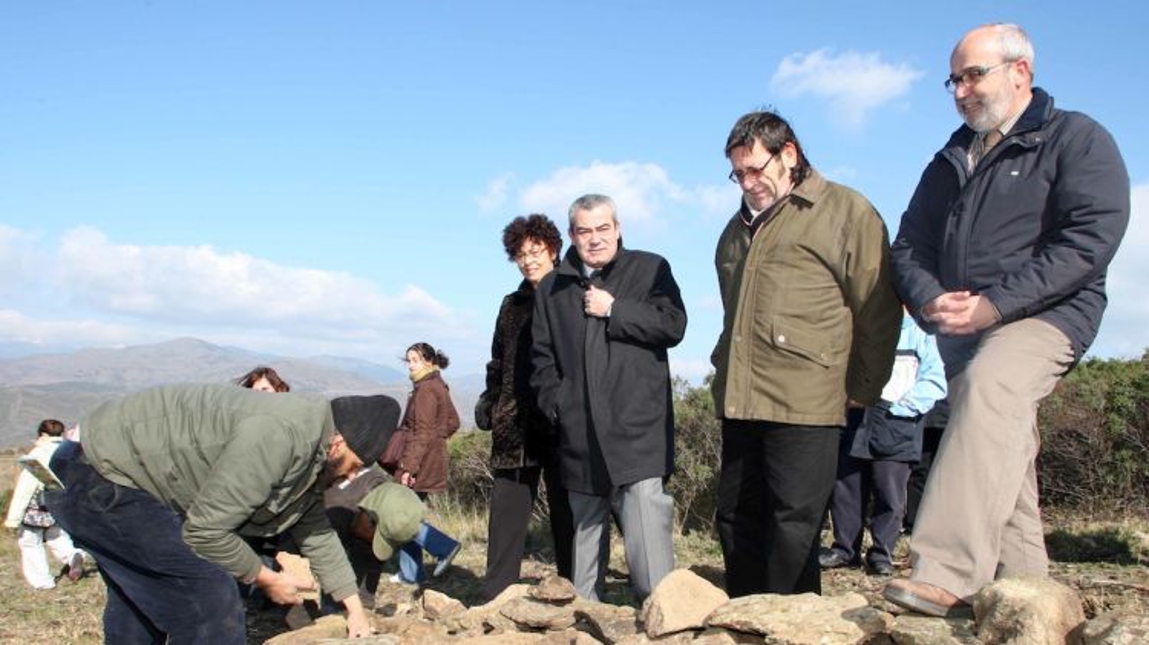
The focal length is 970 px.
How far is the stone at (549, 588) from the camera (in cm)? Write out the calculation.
Opposite edges: (528, 591), (575, 591)
Actual size ≈ 21.3 cm
Size in the image = 575 − 528 = 47 px
Distance from the camera = focal length × actual size ÷ size in the image = 970 × 21.3 ÷ 47 = 439.6 cm
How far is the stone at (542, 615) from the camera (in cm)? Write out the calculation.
Opposite edges: (500, 607), (575, 622)
Actual size ≈ 33.6 cm
Size in the image = √((575 − 500)² + (622 − 607)²) = 76 px
Distance from the camera = focal length × actual size ÷ size in the image = 970 × 33.6 ÷ 76 = 428.8 cm
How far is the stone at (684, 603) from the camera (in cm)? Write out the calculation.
Opposite edges: (705, 578), (648, 637)
Actual size ≈ 29.8 cm
Size in the image = √((705 − 648)² + (637 − 578)²) = 82 px
Distance from the camera = focal length × actual size ÷ size in the image = 970 × 29.8 ÷ 82 = 352.5 cm
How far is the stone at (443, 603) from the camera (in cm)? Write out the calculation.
Opposite edges: (421, 594), (465, 611)
Actual size ≈ 23.2 cm
Size in the image = √((465 − 421)² + (611 − 594)²) = 47 px
Distance from the camera = focal length × actual size ÷ size in the image = 970 × 23.2 ÷ 47 = 478.8 cm
